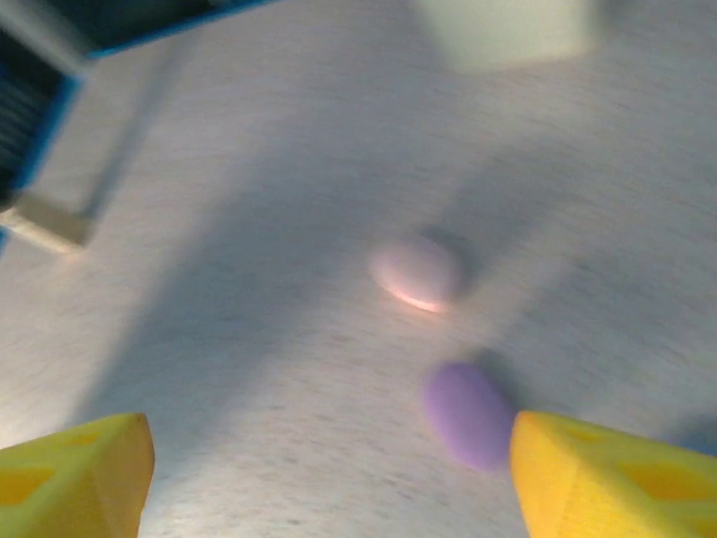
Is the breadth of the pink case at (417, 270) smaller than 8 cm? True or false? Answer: true
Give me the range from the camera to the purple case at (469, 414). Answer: 25.7 cm
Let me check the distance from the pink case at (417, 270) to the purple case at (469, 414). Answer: 9.3 cm
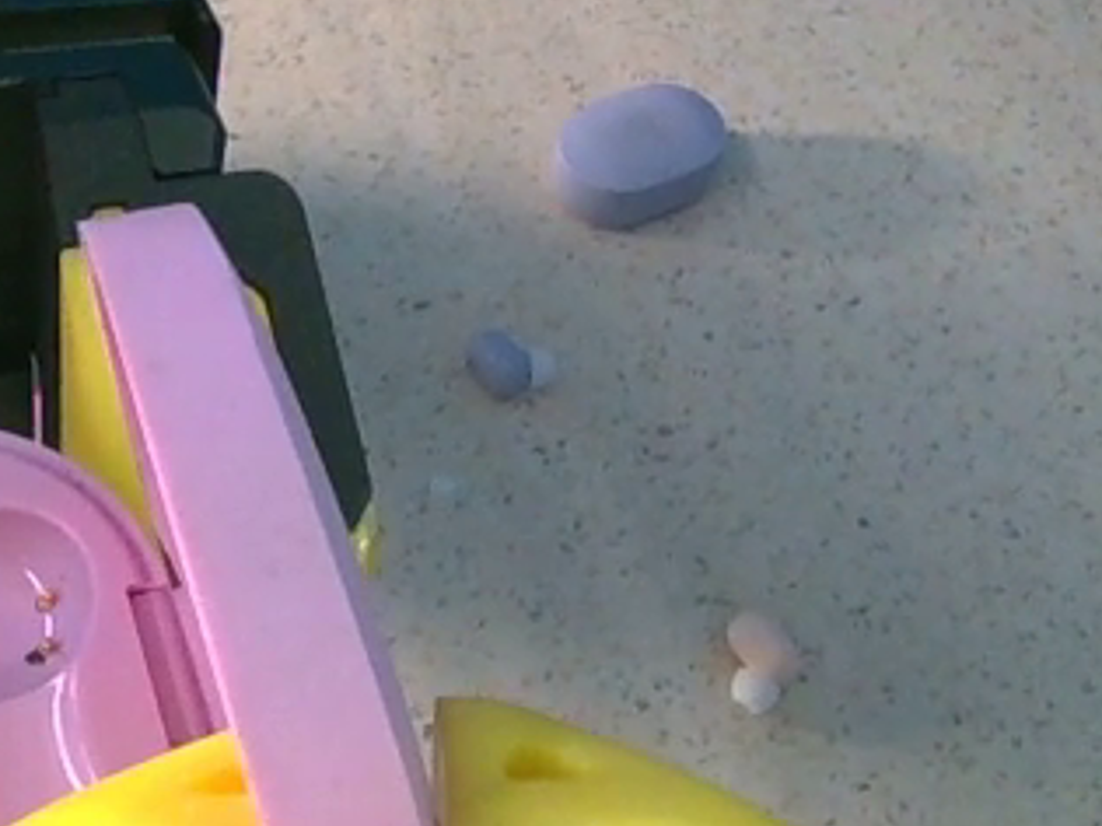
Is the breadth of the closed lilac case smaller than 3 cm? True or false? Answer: false
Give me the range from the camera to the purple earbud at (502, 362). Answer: 41.6 cm
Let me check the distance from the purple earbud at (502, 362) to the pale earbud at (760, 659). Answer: 11.2 cm
